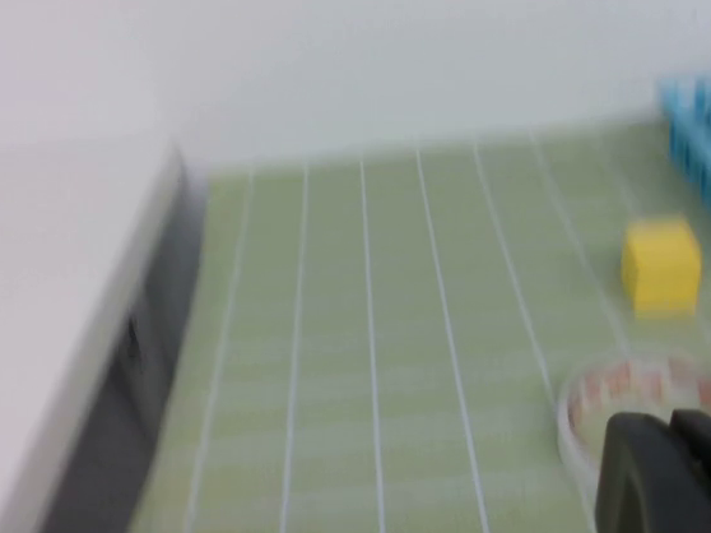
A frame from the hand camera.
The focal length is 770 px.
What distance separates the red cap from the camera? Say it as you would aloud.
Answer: can't see any red cap
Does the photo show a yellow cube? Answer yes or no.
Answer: yes
